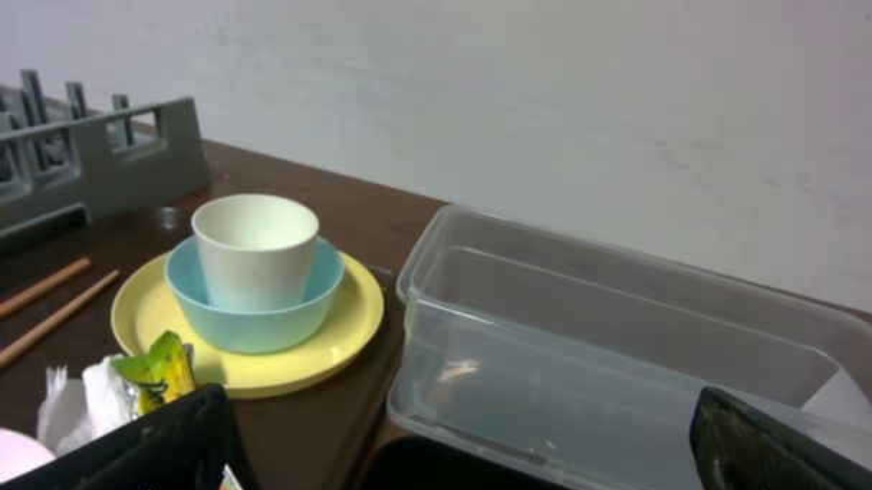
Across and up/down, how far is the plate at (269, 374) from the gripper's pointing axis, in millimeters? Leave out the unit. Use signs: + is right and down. [-125, 128]
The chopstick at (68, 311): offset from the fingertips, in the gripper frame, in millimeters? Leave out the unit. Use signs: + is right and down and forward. [-269, 95, 200]
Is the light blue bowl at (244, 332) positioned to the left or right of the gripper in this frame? left
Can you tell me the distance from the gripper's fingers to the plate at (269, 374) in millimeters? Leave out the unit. 250
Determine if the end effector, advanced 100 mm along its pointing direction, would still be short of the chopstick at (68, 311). yes
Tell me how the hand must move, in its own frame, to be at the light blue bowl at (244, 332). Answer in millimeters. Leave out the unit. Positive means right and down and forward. [-137, 98, 180]
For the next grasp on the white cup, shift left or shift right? left
